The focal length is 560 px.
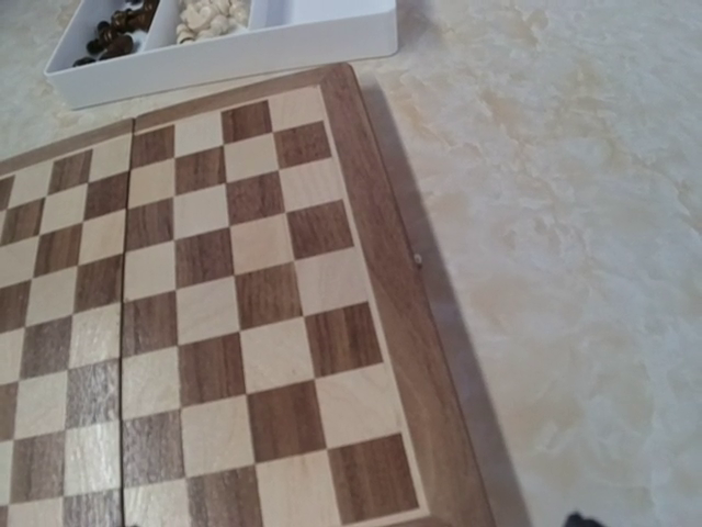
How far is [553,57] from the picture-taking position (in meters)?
0.36

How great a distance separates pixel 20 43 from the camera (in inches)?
19.28

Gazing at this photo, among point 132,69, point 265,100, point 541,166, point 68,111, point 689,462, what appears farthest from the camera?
point 68,111

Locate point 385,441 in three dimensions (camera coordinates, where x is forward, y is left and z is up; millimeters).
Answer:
(213, -16, -70)

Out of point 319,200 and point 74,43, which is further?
point 74,43

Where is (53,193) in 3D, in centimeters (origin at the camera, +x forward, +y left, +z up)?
(31.9, 18.0, 4.3)

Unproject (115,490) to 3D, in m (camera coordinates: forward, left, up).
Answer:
(0.215, 0.096, -0.095)

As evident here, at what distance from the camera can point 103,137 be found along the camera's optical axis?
339 mm

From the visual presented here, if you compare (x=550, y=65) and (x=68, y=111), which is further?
(x=68, y=111)

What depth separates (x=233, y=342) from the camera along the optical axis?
0.25 meters

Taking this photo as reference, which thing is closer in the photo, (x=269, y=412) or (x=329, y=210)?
(x=269, y=412)

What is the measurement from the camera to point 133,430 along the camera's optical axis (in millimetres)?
229

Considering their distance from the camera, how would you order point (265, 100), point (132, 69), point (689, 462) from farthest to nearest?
1. point (132, 69)
2. point (265, 100)
3. point (689, 462)

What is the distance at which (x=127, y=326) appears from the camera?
25.8 cm

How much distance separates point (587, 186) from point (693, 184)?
0.06 meters

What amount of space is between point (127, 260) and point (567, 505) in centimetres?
23.9

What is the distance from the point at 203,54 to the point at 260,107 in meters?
0.08

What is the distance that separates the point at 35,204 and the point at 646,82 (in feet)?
1.31

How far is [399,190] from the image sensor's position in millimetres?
313

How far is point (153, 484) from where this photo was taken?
8.46 inches

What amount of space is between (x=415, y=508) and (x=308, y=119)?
219 mm

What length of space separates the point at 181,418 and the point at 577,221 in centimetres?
22.0

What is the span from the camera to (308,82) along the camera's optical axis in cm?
33.8
